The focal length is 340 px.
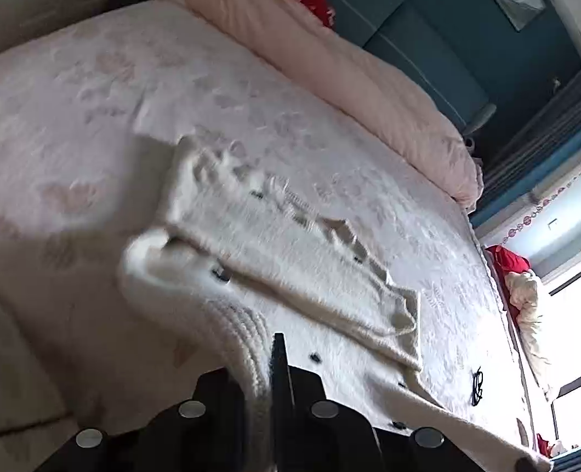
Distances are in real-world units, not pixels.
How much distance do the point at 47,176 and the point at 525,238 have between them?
8.640 ft

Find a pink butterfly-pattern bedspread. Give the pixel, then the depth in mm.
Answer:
(41, 146), 293 mm

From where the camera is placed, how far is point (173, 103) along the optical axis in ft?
1.673

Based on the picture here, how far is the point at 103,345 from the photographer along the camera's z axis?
0.237m

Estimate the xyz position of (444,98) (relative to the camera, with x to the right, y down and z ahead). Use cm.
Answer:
(100.8, -89.3, 191.3)

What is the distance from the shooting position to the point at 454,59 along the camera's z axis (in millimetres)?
1760

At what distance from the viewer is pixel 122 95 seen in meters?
0.435

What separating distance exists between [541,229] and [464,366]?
199.0 centimetres

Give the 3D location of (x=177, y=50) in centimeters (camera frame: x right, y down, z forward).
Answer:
(-23.7, -41.2, 63.5)

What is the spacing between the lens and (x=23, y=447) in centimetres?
14.1

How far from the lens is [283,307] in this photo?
37.0cm

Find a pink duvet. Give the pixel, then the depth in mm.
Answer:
(343, 64), 1070 mm

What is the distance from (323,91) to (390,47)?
3.239ft

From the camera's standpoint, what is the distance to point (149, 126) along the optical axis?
439mm

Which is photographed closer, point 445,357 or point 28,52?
point 28,52

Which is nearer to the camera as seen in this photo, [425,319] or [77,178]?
[77,178]

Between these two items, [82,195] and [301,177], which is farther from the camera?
[301,177]

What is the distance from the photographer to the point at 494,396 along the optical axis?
2.442 feet

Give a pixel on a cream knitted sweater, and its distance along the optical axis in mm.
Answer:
(305,250), 448 mm

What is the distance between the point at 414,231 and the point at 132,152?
78.7 centimetres
